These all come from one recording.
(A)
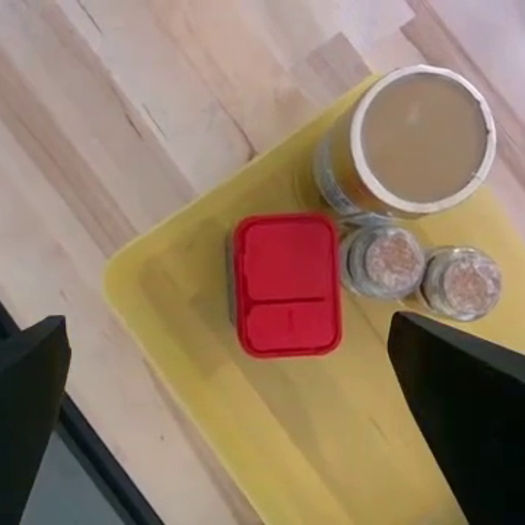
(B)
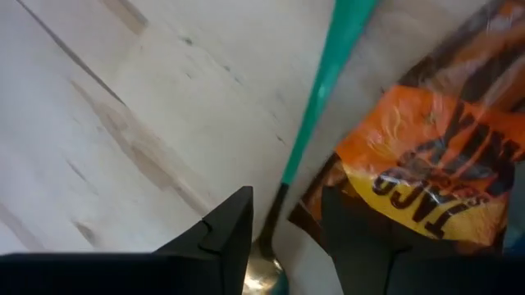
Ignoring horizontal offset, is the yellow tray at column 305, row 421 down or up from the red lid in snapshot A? down
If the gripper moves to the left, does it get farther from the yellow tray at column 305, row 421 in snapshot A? yes
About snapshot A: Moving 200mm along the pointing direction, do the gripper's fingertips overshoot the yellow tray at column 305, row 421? yes
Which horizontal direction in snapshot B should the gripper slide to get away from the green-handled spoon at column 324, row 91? left
